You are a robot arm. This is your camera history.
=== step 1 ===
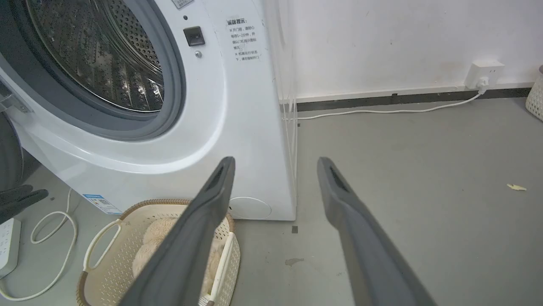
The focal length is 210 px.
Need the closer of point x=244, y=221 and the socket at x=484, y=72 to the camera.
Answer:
point x=244, y=221
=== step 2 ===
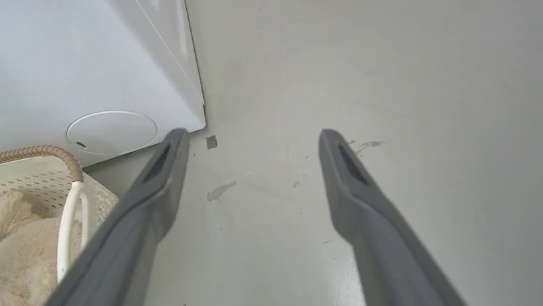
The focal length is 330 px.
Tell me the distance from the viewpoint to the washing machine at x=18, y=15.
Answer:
0.238 metres
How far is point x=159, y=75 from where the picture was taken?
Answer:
0.349 metres
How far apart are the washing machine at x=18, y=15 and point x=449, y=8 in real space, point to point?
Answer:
0.585 metres
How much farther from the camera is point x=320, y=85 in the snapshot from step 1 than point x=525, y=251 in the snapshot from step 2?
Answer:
0.460 metres
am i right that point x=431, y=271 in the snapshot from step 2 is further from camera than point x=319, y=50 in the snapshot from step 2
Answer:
no
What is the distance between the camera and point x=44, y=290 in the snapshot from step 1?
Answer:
0.536 metres
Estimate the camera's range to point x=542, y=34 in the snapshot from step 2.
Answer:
0.479 metres
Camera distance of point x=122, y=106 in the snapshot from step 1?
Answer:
0.477 metres
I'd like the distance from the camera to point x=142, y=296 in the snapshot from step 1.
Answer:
0.051 metres
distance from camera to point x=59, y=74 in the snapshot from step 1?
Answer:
0.412 metres
